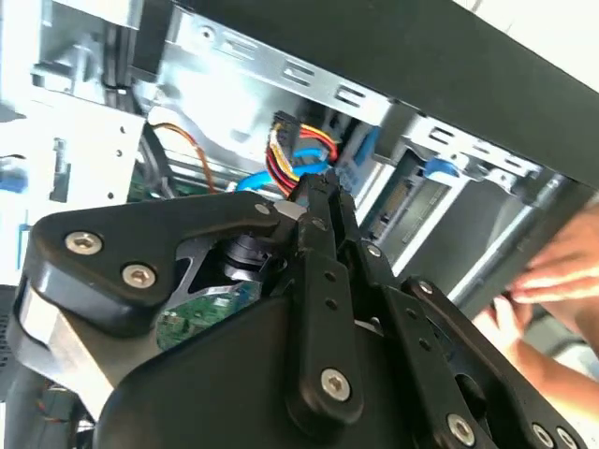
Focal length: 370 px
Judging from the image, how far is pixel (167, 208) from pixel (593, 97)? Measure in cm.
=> About 17.9 cm, straight-line.
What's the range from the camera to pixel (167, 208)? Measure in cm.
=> Pixel (167, 208) sits about 9.0 cm away.
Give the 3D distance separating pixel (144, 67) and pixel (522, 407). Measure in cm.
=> Approximately 14.1 cm.
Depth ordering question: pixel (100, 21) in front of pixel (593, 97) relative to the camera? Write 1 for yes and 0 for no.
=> 1
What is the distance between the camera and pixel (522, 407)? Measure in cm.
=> I'd estimate 8.3 cm.
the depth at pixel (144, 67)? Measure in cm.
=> Close to 12.0 cm.
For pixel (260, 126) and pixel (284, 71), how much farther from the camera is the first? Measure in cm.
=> 18.7 cm, approximately.
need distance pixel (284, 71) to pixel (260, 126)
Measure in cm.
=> Estimated: 19.1 cm.
